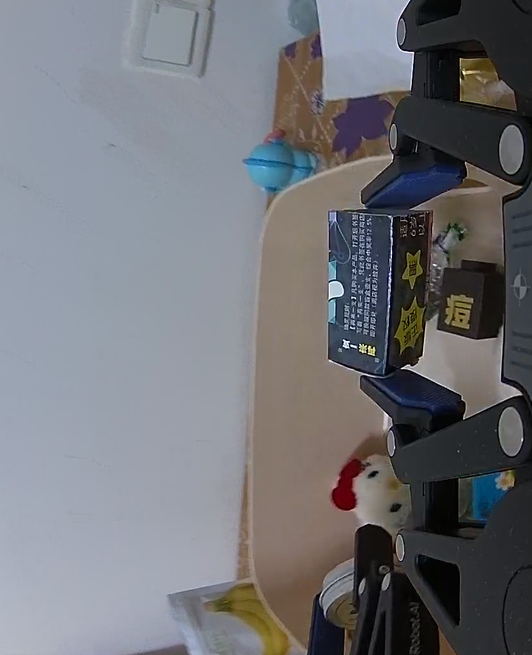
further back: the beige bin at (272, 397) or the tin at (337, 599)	the beige bin
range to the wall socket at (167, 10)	418mm
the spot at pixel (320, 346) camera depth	325mm
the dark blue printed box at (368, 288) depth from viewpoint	120mm
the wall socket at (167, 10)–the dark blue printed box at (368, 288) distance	458mm
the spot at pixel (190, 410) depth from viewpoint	536mm
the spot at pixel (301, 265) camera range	307mm
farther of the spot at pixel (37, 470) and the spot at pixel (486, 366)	the spot at pixel (37, 470)
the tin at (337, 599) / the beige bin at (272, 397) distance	139mm
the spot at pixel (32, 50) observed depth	369mm
